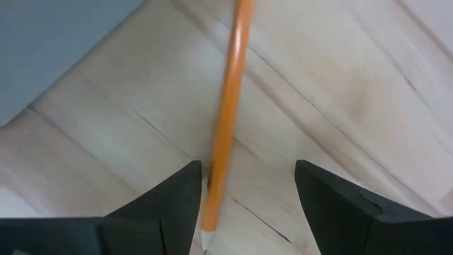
| claw alignment to the orange pencil | 1.3 centimetres to the left / 1.3 centimetres up. |
